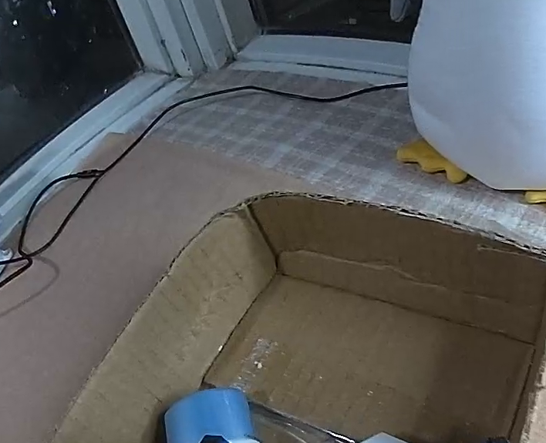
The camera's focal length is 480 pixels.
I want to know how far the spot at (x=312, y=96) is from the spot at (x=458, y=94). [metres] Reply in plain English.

Straight line: 0.211 m.

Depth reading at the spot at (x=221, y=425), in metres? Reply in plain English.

Around 0.192 m.

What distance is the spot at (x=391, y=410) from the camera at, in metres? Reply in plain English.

I'd say 0.196 m.

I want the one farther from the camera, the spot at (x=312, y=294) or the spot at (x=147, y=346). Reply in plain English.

The spot at (x=312, y=294), I'd say.

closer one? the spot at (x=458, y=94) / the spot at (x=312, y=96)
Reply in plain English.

Looks like the spot at (x=458, y=94).

